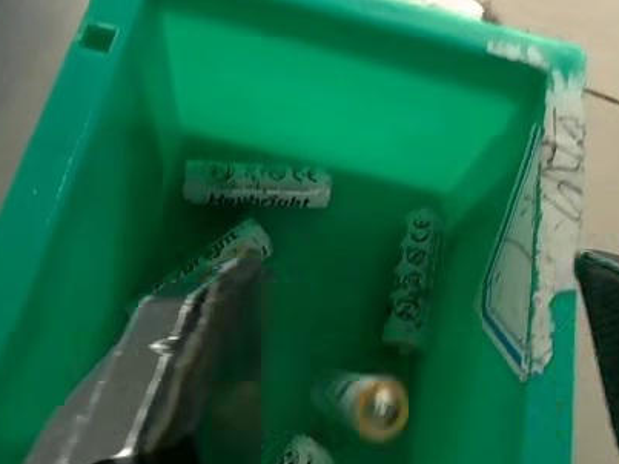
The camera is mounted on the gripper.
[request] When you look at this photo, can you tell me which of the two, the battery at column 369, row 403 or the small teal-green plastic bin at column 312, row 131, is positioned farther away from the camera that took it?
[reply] My answer is the small teal-green plastic bin.
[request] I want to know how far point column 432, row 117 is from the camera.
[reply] About 0.168 metres.
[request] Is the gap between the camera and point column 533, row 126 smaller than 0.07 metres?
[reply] no
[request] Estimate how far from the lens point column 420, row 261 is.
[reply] 0.192 metres.
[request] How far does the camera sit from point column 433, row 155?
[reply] 0.186 metres from the camera.
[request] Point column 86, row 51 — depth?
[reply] 0.135 metres or so.
